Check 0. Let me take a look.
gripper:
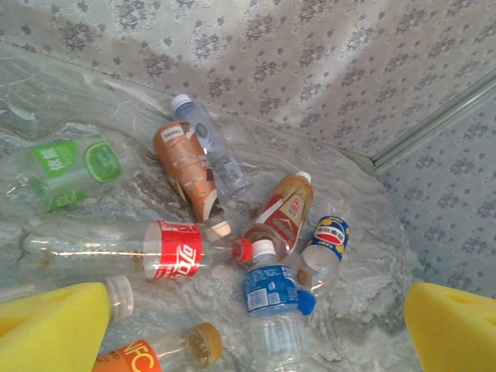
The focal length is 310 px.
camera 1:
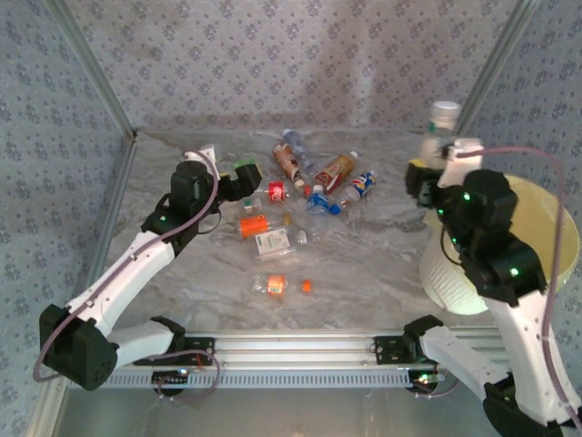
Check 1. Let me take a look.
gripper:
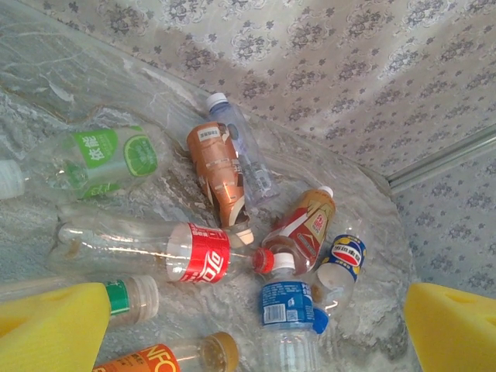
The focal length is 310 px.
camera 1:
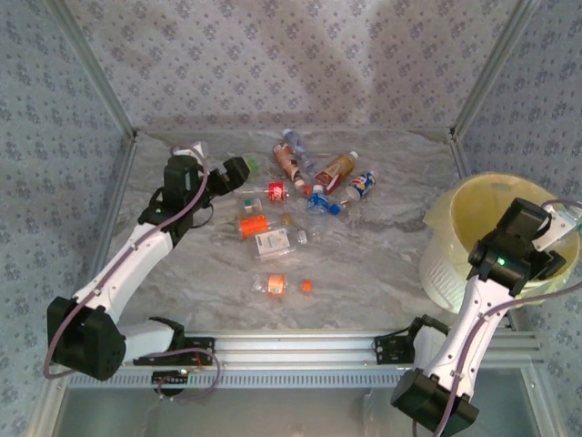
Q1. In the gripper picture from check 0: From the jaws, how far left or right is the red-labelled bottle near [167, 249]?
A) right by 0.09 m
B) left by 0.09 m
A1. B)

